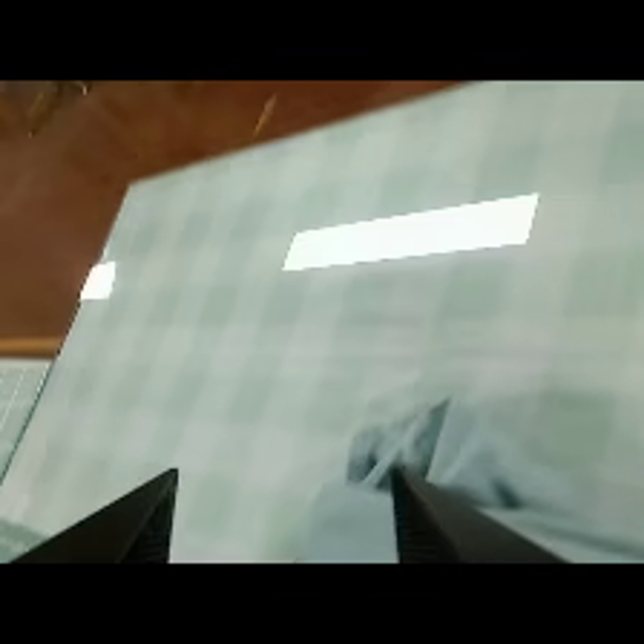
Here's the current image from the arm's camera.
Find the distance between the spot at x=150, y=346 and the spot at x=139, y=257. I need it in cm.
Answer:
I get 13.3 centimetres.
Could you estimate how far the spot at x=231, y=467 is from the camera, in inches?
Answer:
18.2 inches.
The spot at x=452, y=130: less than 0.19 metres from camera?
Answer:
no
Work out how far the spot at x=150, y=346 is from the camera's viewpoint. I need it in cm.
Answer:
The depth is 59.8 centimetres.
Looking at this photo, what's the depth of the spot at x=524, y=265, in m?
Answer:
About 0.376 metres from the camera.
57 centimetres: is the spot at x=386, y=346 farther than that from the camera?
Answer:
no
